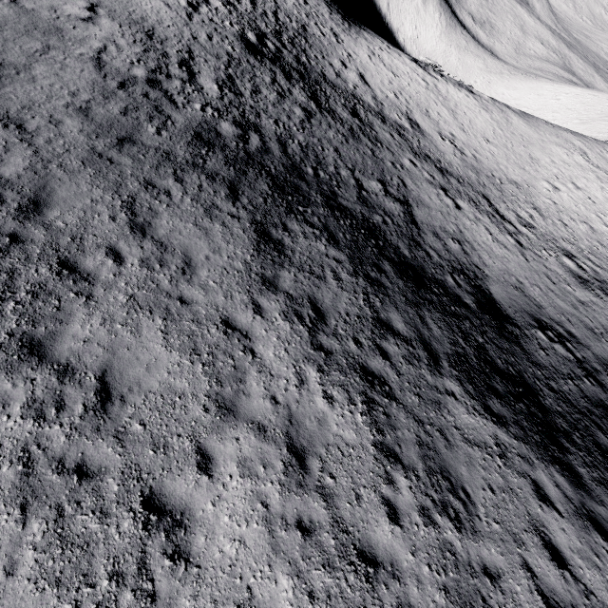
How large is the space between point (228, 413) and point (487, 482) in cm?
676

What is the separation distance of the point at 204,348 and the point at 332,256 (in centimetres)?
611

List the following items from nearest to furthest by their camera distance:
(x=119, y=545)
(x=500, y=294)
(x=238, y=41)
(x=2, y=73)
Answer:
(x=119, y=545) → (x=2, y=73) → (x=500, y=294) → (x=238, y=41)

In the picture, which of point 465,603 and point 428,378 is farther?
point 428,378

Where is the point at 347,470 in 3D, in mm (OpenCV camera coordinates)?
(970, 3743, 6824)

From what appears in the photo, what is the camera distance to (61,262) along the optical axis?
7430 millimetres

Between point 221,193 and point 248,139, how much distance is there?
15.5ft

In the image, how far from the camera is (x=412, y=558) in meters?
6.13

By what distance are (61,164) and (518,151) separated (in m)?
37.1

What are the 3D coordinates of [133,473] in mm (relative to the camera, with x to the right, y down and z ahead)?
(-3129, 3112, 5578)

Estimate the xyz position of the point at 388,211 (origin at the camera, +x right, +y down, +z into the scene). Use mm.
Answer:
(4408, -4856, 15938)

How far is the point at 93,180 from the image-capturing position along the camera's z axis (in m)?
9.23

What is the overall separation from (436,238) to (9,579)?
1795 cm

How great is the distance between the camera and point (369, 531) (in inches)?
244

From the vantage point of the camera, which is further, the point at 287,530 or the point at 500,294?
the point at 500,294

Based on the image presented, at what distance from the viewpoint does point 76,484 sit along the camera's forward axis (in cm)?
523

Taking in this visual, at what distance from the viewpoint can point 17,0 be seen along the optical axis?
12.9 m

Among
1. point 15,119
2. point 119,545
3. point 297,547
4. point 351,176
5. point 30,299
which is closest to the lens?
point 119,545

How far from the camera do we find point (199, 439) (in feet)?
20.6

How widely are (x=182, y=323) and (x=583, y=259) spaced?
26700 mm

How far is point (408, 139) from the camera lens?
79.0ft

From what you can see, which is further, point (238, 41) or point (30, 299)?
point (238, 41)

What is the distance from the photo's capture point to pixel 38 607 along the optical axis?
4312 mm
